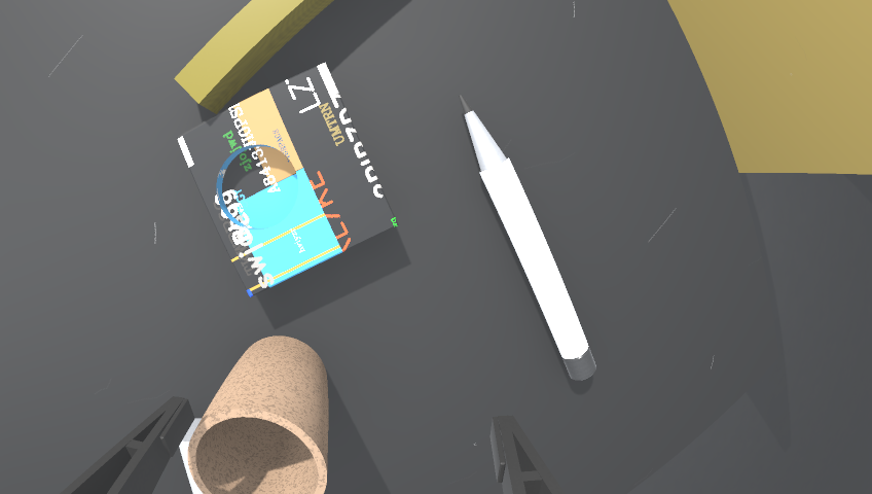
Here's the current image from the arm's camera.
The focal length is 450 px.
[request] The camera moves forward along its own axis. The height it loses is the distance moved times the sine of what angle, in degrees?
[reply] 77°.
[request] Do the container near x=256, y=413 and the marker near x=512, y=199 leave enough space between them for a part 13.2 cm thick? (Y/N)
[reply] N.
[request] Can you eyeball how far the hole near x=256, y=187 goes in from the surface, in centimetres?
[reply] 0.7 cm.
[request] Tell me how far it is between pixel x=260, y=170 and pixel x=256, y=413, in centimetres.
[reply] 8.6 cm.
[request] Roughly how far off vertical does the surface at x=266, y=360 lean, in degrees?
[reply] 1°.
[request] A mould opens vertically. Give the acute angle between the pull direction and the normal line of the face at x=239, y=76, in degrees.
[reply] 90°.
